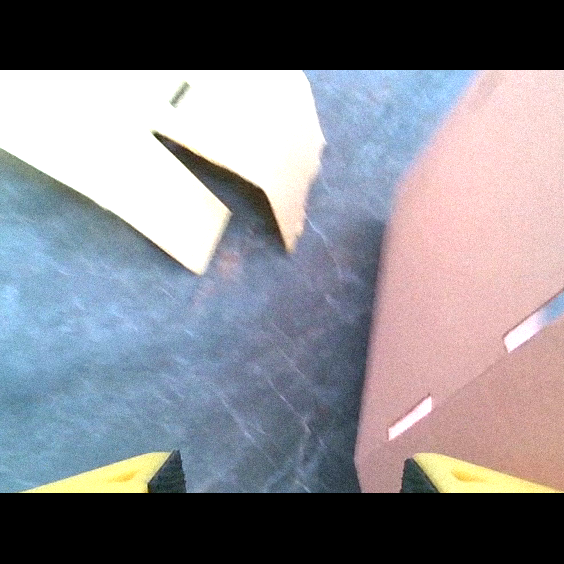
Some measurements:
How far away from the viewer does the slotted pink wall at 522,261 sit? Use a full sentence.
The camera's distance to the slotted pink wall at 522,261 comes out to 11.5 cm.

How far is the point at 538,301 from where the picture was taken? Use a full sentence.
Looking through the camera, the point at 538,301 is about 10.5 cm away.

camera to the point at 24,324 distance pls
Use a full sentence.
Looking through the camera, the point at 24,324 is about 13.8 cm away.

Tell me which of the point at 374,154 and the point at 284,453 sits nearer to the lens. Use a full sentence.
Depth-wise, of the point at 374,154 and the point at 284,453, the nearer is the point at 284,453.

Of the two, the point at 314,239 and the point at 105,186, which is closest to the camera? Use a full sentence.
Between the point at 314,239 and the point at 105,186, the one closer to the camera is the point at 105,186.

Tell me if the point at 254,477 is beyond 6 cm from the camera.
Yes.

